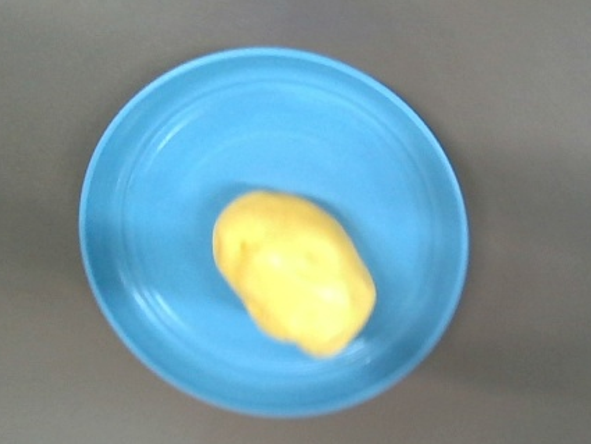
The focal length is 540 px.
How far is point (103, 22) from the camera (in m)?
0.255
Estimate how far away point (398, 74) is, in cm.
26.3
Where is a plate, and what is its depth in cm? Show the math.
Pixel: (237, 121)
Endpoints: (136, 95), (411, 369)
Size in pixels = √((411 − 136)² + (369 − 95)²) = 388 px
True size ≈ 19.7 cm
Depth = focal length × true size ÷ size in pixels = 540 × 19.7 ÷ 388 = 27.4 cm
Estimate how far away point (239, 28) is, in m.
0.256
